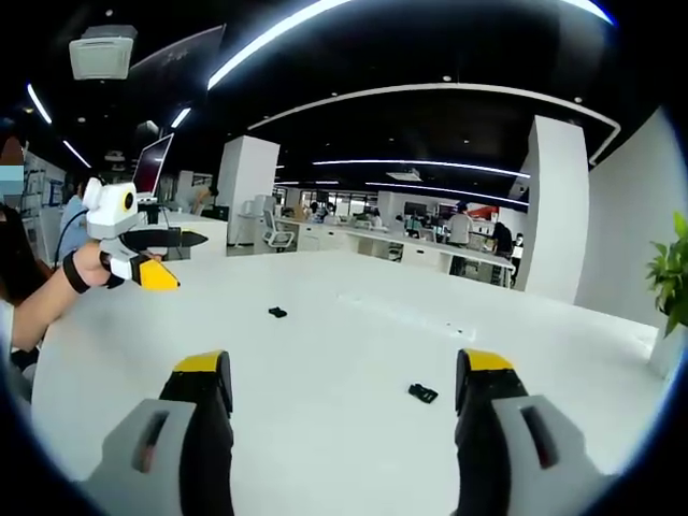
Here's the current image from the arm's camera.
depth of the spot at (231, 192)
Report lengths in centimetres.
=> 435.2
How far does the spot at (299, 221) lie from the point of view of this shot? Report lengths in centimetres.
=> 348.2
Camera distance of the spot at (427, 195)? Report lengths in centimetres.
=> 490.3
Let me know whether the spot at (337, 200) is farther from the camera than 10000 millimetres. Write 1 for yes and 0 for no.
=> 0
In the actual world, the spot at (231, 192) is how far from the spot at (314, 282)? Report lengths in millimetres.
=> 4685
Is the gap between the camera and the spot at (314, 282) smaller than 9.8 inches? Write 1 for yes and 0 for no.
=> 0
